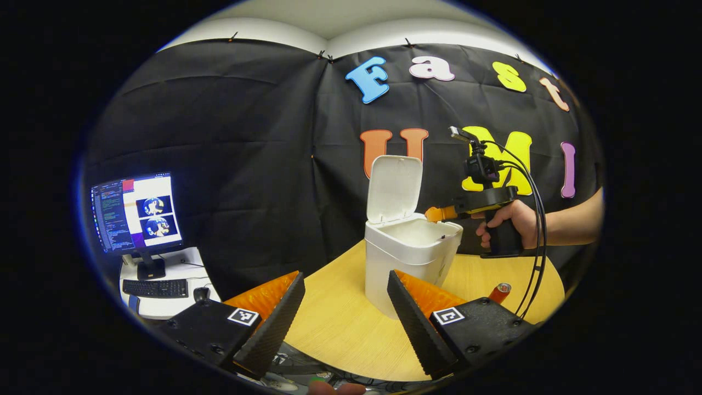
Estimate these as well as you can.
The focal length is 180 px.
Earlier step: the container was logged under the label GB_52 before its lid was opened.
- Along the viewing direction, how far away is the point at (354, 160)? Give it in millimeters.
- roughly 814 millimetres
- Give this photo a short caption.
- Gripper facing an open white bin
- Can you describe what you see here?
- Between your gripper's jaws is a white bin with its lid open on a wooden table, with a hand holding another gripper device on the right, a lit monitor on the left, and colourful letters on a black cloth backdrop.
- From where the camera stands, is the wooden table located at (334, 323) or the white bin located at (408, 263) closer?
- the white bin
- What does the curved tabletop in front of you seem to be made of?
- It seems to be made of light-coloured wood or a wood-look laminate.
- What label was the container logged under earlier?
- The container was logged under the label GB_52.
